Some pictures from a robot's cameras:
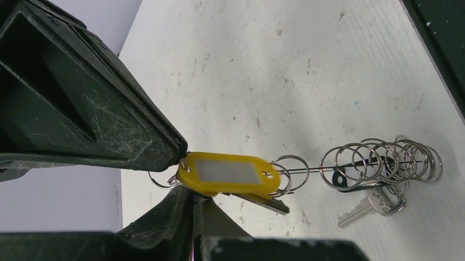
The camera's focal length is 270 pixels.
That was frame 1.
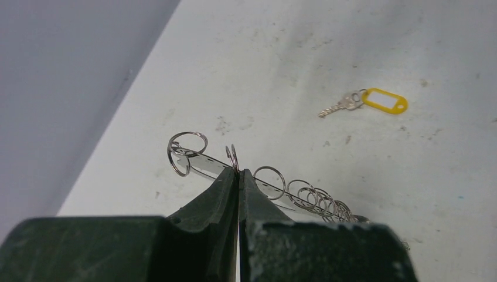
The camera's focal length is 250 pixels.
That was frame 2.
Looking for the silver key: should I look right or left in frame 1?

right

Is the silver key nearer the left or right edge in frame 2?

right

